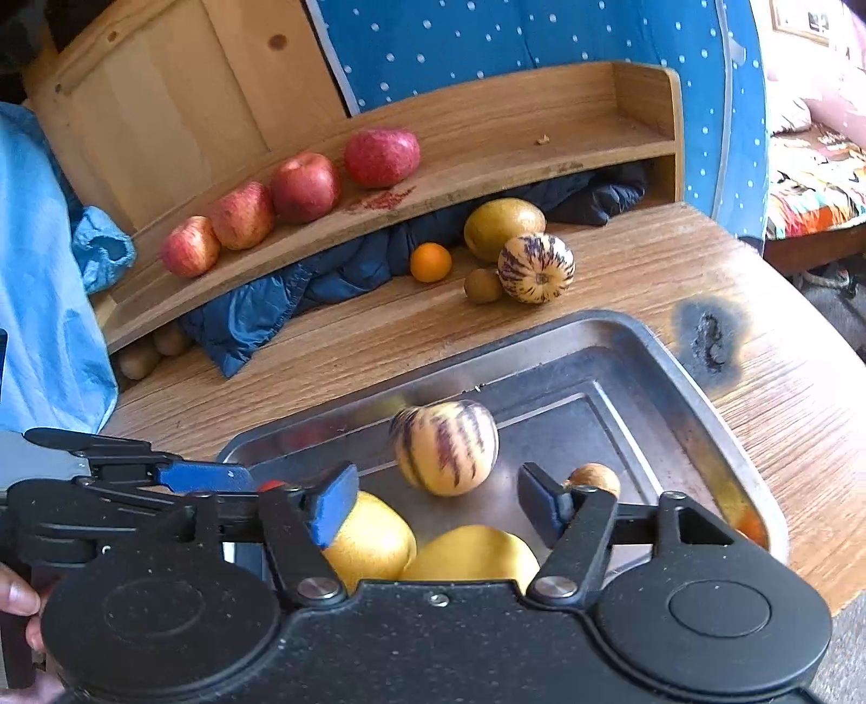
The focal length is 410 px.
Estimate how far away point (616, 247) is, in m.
0.309
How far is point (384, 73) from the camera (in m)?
0.315
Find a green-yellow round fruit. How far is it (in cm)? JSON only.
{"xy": [470, 553], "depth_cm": 13.4}
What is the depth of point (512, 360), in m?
0.249
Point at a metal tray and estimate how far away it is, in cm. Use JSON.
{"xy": [584, 387], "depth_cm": 22.7}
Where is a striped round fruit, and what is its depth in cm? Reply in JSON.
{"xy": [446, 445], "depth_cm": 17.7}
